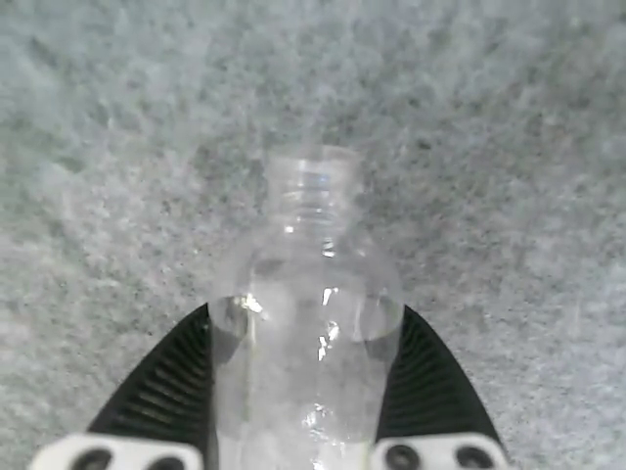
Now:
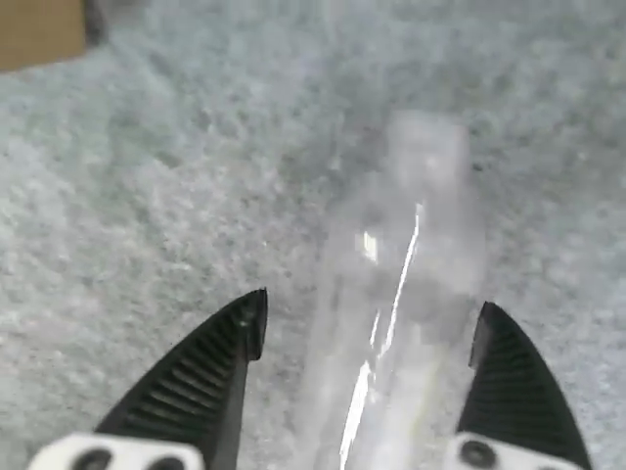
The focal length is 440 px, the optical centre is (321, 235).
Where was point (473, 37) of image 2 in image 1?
out of view
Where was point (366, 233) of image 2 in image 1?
moved
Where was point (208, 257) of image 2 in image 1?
[137, 270]
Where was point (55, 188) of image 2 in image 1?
out of view
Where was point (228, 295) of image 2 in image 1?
[164, 311]
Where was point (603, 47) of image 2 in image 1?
out of view
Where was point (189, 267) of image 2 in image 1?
[116, 283]
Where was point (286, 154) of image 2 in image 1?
[201, 146]
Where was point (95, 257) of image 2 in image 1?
[15, 278]
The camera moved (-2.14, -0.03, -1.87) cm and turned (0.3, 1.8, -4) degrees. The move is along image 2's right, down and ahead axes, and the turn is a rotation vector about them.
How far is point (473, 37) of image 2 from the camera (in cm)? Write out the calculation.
Same point in image 1: out of view, so can't triangulate
Depth by eye ≈ 10.9 cm
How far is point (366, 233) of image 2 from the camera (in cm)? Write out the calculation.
Same point in image 1: it moved, so can't triangulate
Depth by eye ≈ 13.7 cm
